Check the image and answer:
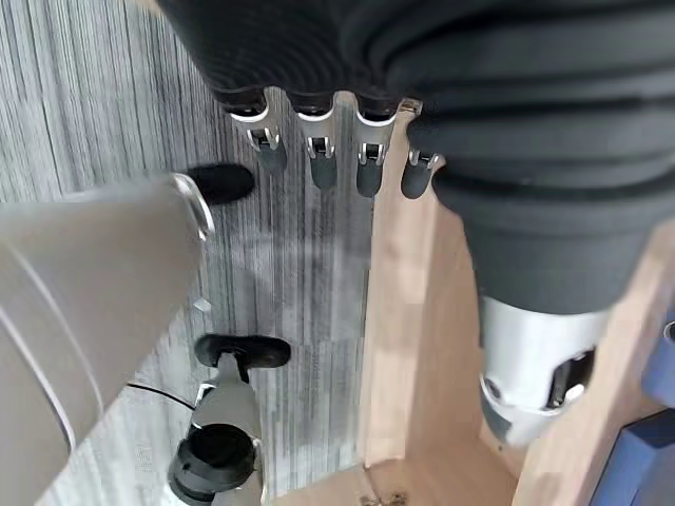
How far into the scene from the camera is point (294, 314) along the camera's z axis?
684 millimetres

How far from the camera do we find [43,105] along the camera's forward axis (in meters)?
0.470

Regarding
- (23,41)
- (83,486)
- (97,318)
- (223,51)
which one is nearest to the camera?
(223,51)

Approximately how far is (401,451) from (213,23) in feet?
2.961

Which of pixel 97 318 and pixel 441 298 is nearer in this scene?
pixel 97 318

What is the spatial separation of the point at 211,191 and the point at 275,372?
0.392 meters

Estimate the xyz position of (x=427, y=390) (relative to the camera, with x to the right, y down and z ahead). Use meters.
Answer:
(0.191, 0.278, 0.768)

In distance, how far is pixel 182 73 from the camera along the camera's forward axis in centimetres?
50.7

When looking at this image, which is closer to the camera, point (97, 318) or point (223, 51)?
point (223, 51)

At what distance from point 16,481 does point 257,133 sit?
0.552 feet

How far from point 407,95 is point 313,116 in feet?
0.300

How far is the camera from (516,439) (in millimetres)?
78

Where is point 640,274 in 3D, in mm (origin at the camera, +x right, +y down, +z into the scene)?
(248, 3, 279)

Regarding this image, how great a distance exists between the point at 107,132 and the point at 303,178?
0.303 m

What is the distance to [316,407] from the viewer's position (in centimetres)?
77.0

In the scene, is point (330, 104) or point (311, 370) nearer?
point (330, 104)

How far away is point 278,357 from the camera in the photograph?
2.270 ft

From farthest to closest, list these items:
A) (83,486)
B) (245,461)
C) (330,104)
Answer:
1. (83,486)
2. (245,461)
3. (330,104)

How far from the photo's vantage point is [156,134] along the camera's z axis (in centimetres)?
52.0

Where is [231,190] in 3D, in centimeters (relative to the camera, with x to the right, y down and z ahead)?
(-19.4, -13.8, 56.6)

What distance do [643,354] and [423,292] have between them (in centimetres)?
38.8

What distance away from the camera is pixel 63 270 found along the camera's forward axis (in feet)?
0.515

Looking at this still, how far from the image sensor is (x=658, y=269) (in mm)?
281
